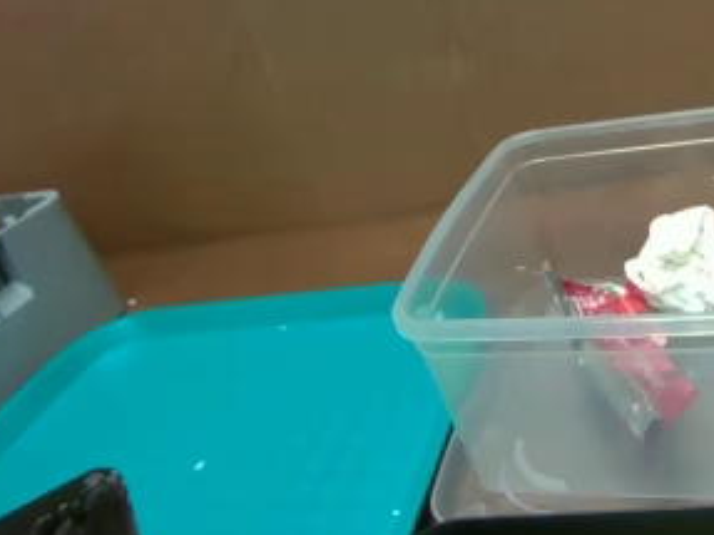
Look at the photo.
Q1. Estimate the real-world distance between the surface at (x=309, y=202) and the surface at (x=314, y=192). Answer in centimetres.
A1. approximately 1.1 centimeters

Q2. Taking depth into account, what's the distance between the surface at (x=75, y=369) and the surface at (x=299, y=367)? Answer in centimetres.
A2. approximately 17.3 centimeters

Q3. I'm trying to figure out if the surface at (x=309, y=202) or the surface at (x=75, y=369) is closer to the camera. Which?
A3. the surface at (x=75, y=369)

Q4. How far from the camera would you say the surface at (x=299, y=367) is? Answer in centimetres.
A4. approximately 50.3 centimeters

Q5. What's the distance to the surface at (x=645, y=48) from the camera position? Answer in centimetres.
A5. approximately 54.4 centimeters

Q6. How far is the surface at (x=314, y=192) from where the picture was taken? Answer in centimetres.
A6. approximately 69.5 centimeters

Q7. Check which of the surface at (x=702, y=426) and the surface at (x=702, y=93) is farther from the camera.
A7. the surface at (x=702, y=93)

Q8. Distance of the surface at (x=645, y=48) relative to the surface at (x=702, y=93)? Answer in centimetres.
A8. approximately 5.4 centimeters

